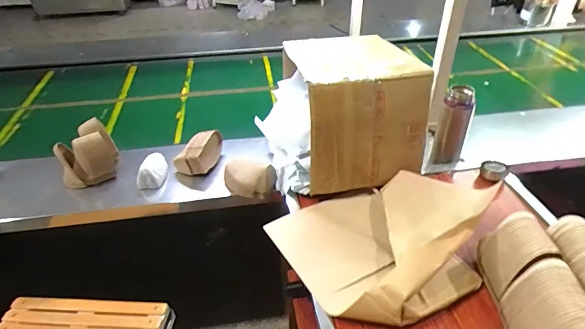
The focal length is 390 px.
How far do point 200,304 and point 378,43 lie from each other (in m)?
1.433

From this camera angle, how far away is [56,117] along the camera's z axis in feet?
4.619

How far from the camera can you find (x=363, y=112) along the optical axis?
33.76 inches

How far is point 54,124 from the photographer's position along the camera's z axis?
140.3 centimetres

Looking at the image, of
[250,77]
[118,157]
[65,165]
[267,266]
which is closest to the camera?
[65,165]

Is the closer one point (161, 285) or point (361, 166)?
point (361, 166)

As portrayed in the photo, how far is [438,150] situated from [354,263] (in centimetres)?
45.4

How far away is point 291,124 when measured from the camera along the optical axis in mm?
1057

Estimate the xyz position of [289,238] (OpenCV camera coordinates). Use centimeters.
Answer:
(-0.6, 16.6, 88.6)

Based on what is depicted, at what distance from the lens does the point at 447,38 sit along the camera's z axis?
1083 mm

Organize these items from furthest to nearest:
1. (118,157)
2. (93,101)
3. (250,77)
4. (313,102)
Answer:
(250,77) → (93,101) → (118,157) → (313,102)

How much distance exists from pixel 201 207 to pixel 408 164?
0.545m

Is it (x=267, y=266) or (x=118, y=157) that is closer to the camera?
(x=118, y=157)

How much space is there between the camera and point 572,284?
59.3 centimetres

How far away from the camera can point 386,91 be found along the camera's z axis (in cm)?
84.6

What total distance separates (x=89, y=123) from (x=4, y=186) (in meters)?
0.303

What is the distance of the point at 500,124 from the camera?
134.8 cm

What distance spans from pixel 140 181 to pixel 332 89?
57.1 centimetres

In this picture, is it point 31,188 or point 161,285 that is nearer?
point 31,188

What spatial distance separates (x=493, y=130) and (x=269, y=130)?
817mm

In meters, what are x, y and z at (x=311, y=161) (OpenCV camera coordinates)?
(0.045, -0.008, 0.906)

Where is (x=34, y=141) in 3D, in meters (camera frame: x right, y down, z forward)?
(-0.903, -0.080, 1.370)

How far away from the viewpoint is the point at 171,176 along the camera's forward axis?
1.100 metres
